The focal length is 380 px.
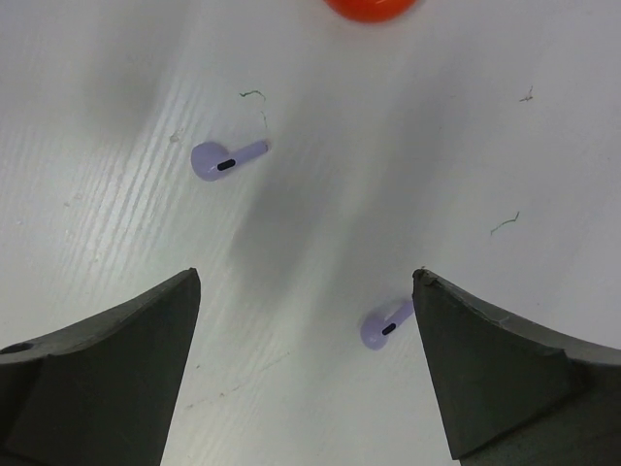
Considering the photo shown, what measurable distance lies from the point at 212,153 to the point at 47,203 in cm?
7.9

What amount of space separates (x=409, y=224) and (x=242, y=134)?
0.291 ft

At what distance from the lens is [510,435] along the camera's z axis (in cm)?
7.8

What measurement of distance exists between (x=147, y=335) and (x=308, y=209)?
9.6 centimetres

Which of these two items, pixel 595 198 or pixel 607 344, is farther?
pixel 607 344

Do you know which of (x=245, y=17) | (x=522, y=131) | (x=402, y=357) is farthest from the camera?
(x=402, y=357)

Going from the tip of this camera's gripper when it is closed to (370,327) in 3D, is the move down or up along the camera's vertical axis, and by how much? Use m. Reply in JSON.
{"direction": "down", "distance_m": 0.030}

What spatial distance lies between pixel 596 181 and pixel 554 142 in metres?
0.03

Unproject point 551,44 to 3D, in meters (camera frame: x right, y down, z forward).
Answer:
(0.107, -0.084, 0.166)

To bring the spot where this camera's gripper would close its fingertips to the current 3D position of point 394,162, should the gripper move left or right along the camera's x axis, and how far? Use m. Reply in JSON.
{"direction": "right", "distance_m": 0.040}

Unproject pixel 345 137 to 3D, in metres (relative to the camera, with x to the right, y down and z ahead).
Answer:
(0.016, -0.043, 0.170)

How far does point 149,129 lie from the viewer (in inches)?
6.42

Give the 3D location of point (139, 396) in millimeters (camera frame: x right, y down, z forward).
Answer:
(-44, 41, 96)

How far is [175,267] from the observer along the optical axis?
0.18 m

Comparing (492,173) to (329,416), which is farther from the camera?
(329,416)

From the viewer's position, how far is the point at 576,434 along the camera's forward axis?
6.2 centimetres

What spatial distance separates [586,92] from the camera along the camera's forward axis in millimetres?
173

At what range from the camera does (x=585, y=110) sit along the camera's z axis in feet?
0.57

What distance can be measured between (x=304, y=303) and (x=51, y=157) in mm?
131

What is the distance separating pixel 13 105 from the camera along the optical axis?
15.7 cm

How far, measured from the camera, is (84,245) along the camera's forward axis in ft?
0.57

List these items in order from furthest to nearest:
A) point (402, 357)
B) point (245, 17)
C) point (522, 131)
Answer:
point (402, 357), point (522, 131), point (245, 17)

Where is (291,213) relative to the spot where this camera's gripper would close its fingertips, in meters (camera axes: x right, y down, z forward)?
(-0.007, -0.027, 0.028)

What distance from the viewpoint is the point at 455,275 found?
0.19 m

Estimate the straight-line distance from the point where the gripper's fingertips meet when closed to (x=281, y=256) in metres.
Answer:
0.04

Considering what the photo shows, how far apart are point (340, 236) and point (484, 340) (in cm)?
9.9
